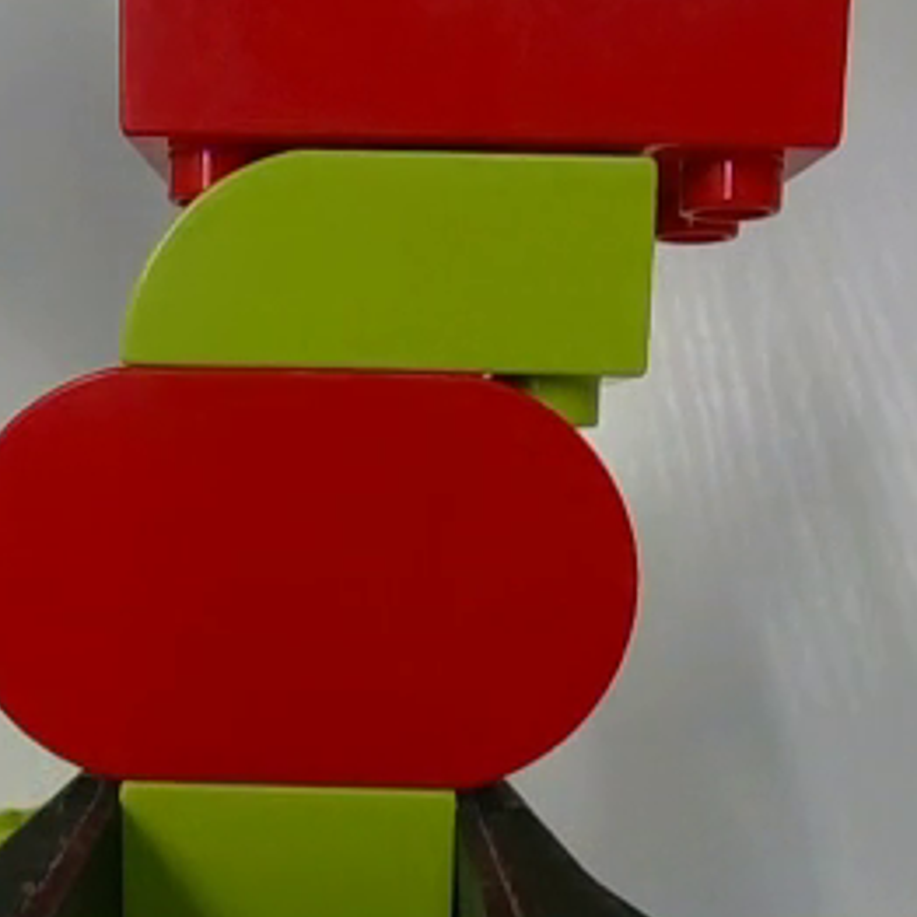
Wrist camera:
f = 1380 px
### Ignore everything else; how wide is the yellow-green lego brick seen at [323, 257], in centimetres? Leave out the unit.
1.9

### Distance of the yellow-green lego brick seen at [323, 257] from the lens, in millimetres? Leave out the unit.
122

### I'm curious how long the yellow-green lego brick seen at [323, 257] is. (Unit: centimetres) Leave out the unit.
4.4

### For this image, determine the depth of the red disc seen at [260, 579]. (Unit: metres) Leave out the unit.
0.125

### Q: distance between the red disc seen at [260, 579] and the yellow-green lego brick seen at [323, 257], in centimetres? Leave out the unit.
2.9

